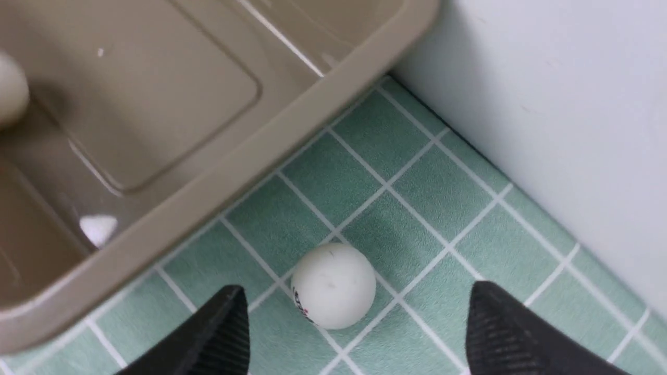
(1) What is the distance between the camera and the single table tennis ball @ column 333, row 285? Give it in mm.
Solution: Close to 207 mm.
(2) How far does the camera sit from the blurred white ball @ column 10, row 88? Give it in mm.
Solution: 244 mm, roughly.
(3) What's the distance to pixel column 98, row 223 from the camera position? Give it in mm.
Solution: About 244 mm from the camera.
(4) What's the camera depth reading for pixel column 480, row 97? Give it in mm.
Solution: About 253 mm.
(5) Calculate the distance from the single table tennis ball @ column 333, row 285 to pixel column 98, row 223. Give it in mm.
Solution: They're about 130 mm apart.
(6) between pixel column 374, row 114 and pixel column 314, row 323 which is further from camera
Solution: My answer is pixel column 374, row 114.
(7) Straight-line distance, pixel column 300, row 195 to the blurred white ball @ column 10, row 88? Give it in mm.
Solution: The distance is about 159 mm.
